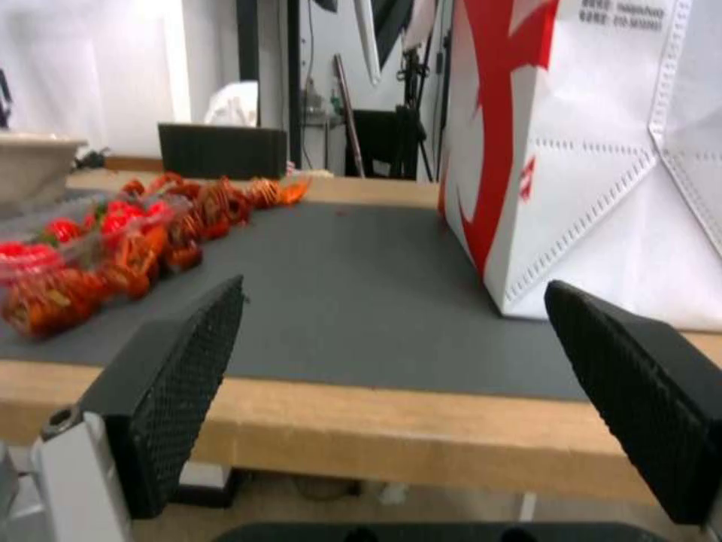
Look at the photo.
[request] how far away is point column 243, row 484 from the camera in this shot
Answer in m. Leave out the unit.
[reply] 1.125
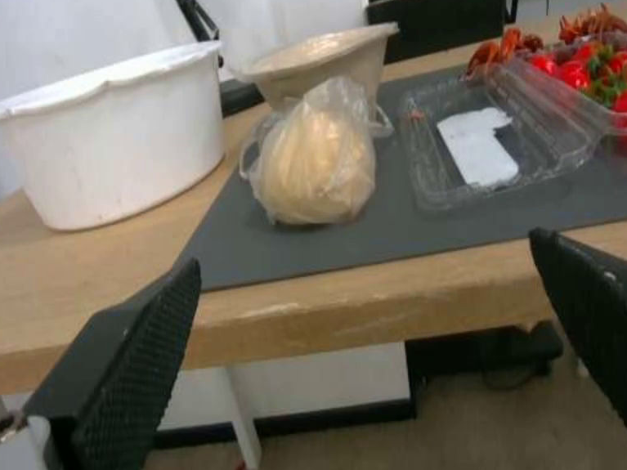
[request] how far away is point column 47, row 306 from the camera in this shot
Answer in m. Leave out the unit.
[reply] 0.277
